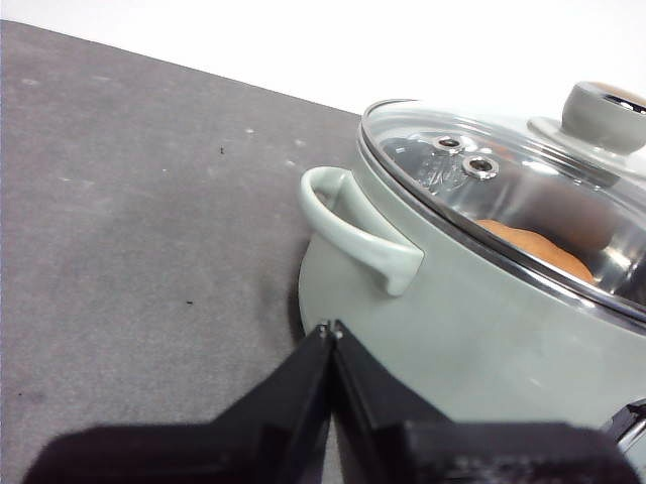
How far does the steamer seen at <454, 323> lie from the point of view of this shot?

19.3 centimeters

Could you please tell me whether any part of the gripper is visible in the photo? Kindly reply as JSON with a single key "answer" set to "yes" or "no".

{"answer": "yes"}

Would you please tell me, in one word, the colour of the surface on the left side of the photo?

Grey

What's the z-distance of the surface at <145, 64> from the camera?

65.6 centimeters

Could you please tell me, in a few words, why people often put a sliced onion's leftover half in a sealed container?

To contain its smell and keep it fresh

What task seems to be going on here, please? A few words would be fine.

Possibly handling a covered pot

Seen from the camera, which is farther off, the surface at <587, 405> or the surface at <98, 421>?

the surface at <98, 421>

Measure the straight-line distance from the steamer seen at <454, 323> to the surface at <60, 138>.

39.1 centimeters

